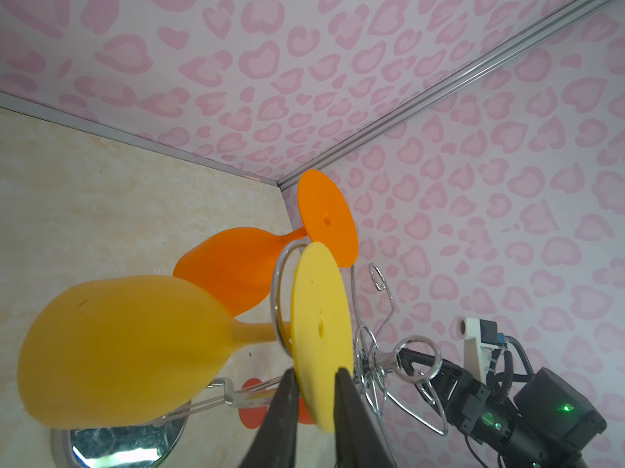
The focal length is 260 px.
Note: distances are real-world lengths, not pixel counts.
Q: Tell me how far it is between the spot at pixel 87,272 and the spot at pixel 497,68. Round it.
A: ~92 cm
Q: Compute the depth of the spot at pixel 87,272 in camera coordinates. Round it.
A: ~34 cm
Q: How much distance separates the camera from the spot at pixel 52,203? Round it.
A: ~33 cm
